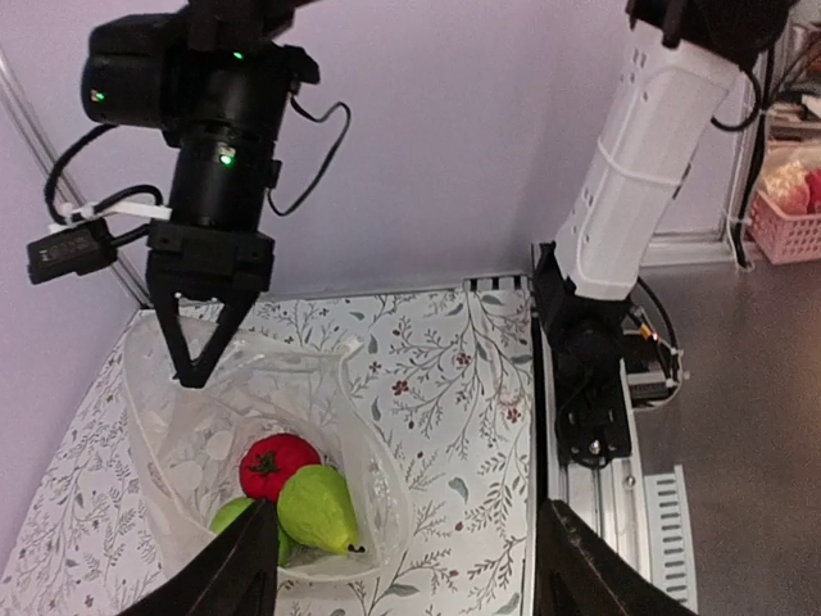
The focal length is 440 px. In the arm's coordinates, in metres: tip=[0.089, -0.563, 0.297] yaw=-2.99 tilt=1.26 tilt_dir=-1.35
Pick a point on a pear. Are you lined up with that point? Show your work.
Pear: at (317, 507)
Spot straight below the gripper: below the picture
Offset right in the picture: about -0.119 m
Offset up in the picture: about 0.082 m
Picture right, in the arm's axes = (cos(yaw), sin(yaw)) = (cos(-2.99), sin(-2.99)) = (-0.989, -0.151)
Picture up, in the arm's axes = (-sin(yaw), cos(yaw)) = (0.151, -0.989)
Move = offset right * picture right + offset up * picture up = -0.119 * (-0.989, -0.151) + 0.082 * (0.151, -0.989) = (0.130, -0.063) m
New position = tip + move = (0.089, -0.563) + (0.130, -0.063) = (0.219, -0.626) m
Length of the move = sqrt(0.130^2 + (-0.063)^2) = 0.144 m
Lined up (within 0.02 m)? 0.144 >= 0.02, so no
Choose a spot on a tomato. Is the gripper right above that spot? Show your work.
Tomato: at (276, 466)
Spot straight below the gripper: below the picture
Offset right in the picture: about -0.175 m
Offset up in the picture: about 0.132 m
Picture right, in the arm's axes = (cos(yaw), sin(yaw)) = (cos(-2.99), sin(-2.99)) = (-0.989, -0.151)
Picture up, in the arm's axes = (-sin(yaw), cos(yaw)) = (0.151, -0.989)
Move = offset right * picture right + offset up * picture up = -0.175 * (-0.989, -0.151) + 0.132 * (0.151, -0.989) = (0.193, -0.104) m
New position = tip + move = (0.089, -0.563) + (0.193, -0.104) = (0.282, -0.667) m
Length of the move = sqrt(0.193^2 + (-0.104)^2) = 0.219 m
Lined up (within 0.02 m)? 0.219 >= 0.02, so no
